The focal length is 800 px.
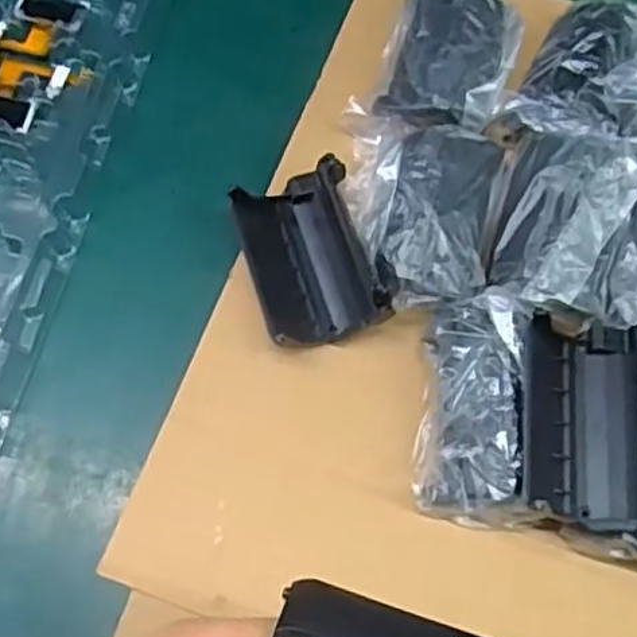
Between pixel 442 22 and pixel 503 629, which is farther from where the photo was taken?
pixel 442 22

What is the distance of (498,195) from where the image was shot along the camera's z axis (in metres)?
0.315

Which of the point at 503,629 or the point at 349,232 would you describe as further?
the point at 349,232

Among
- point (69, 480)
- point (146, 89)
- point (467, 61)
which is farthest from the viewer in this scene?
point (146, 89)

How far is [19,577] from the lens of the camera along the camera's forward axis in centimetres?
28.4

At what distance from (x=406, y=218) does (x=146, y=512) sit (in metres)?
0.143

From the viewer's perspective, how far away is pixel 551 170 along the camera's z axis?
0.306 meters

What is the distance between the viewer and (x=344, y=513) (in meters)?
0.286

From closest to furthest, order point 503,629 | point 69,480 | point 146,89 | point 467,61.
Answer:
point 503,629 → point 69,480 → point 467,61 → point 146,89

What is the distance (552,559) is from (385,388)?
0.085m

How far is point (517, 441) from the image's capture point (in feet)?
0.874

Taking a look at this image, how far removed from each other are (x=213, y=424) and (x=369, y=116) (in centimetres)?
14.4

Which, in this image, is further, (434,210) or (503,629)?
(434,210)

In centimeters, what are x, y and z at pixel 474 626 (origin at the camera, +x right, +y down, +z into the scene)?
(5.3, 10.5, 27.0)

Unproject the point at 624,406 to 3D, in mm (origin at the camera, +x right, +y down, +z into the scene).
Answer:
(106, 30, 275)

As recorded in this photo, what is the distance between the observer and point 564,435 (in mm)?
276

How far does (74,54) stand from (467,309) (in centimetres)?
21.4

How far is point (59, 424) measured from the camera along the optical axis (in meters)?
0.308

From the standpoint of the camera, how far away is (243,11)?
0.376 m

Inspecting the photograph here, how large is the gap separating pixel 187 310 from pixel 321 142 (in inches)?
3.63

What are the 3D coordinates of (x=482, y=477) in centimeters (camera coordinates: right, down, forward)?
(5.5, 5.3, 26.6)

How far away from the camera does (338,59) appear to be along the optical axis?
36.0 centimetres

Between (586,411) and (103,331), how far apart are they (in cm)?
18.9
